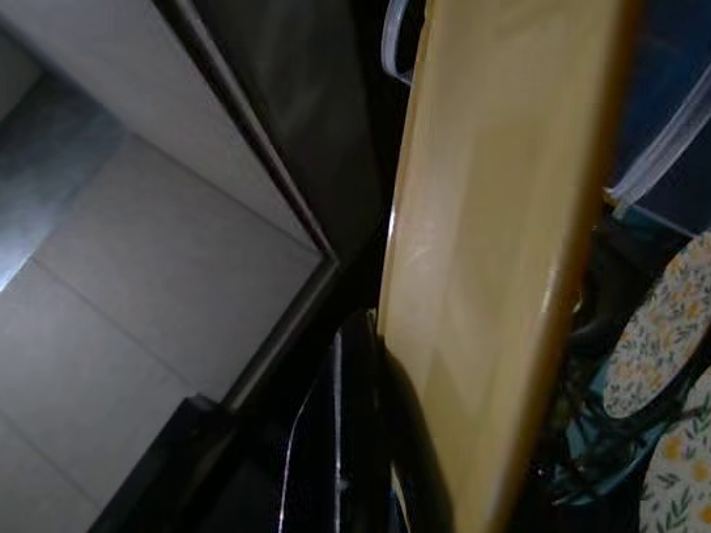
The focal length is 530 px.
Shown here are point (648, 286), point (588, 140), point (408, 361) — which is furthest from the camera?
point (648, 286)

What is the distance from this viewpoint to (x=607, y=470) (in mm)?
447

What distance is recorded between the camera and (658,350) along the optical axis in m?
0.46

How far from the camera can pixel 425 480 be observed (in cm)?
7.2

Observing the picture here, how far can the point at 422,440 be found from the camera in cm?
7.4

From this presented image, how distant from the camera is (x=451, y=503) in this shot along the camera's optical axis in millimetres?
66

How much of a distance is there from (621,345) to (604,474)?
0.467ft

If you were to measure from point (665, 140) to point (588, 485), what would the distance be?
29.8 cm

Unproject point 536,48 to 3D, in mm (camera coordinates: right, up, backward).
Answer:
(24, 29, -67)

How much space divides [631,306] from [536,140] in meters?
0.59

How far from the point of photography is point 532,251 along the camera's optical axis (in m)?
0.06

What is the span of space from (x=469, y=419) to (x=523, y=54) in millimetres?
49

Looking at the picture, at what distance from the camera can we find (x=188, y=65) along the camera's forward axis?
0.68 metres

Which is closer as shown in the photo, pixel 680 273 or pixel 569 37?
pixel 569 37

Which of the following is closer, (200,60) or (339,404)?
(339,404)

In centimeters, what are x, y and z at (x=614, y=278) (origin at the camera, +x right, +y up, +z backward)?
(29.3, -1.3, -59.0)

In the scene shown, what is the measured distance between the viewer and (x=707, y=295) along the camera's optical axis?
0.41 metres

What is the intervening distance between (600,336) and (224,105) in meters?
0.59

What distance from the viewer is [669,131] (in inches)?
16.21

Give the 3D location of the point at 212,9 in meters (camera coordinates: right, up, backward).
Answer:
(-0.163, 0.292, -0.573)

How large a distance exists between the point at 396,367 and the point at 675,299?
1.536ft

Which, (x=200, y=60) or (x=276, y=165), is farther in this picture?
(x=276, y=165)

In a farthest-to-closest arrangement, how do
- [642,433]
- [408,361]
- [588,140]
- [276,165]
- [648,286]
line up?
[276,165] > [648,286] > [642,433] > [408,361] > [588,140]
